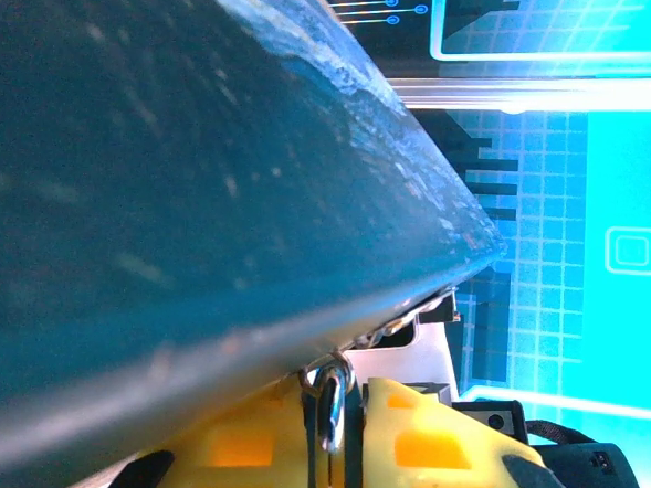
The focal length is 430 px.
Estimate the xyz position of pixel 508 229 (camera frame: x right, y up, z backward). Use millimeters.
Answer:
(305, 25, -711)

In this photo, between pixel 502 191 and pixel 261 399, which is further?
pixel 502 191

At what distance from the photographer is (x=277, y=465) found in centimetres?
6.0

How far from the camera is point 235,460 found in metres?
0.062

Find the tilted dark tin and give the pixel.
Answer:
[198, 183]

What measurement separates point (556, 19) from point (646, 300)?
1.438 feet

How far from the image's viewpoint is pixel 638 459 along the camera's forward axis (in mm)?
617

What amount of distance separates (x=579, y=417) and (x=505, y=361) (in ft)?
0.432

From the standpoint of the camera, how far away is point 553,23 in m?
0.584

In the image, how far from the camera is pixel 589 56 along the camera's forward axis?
640 mm

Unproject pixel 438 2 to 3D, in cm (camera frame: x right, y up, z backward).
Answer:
(15.1, 32.3, -57.2)

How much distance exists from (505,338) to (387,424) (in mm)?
684

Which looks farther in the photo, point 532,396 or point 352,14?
point 532,396

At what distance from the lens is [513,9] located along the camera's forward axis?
1.858 feet

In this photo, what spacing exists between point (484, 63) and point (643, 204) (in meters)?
0.340

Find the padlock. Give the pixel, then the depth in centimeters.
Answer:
(332, 409), 7.3 centimeters

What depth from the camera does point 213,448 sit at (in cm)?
6.3

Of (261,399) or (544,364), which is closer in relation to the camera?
(261,399)

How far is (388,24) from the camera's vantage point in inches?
24.53
